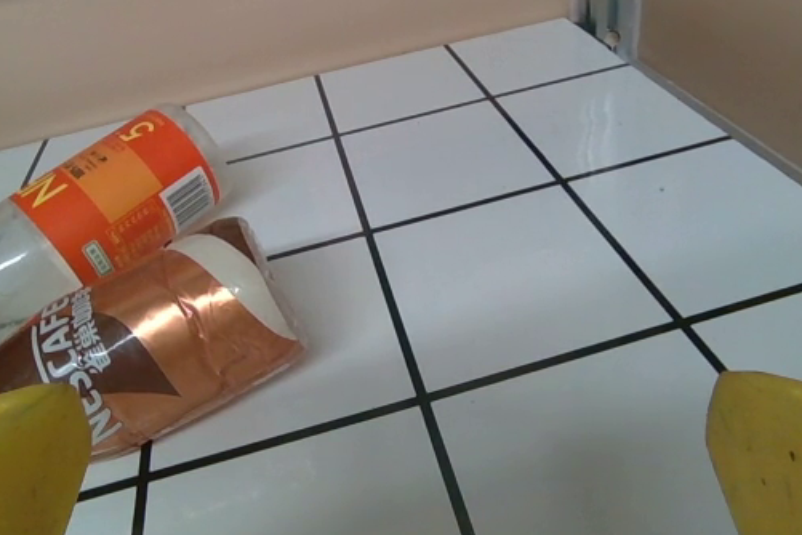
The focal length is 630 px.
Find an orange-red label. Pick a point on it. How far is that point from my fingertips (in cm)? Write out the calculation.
Where the fingertips would meet: at (393, 413), depth ≈ 9.3 cm
Orange-red label: at (120, 197), depth ≈ 27.6 cm
Ahead = object depth - fingertip depth = 27.6 - 9.3 = 18.3 cm
Right of the fingertips ≈ -11.5 cm
Down from the fingertips ≈ -2.7 cm
Total distance = sqrt(ahead^2 + right^2 + down^2) = sqrt(18.3^2 + (-11.5)^2 + (-2.7)^2) = 21.8 cm
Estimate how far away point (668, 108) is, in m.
0.355
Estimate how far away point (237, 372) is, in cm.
20.8
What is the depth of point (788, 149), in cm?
36.6
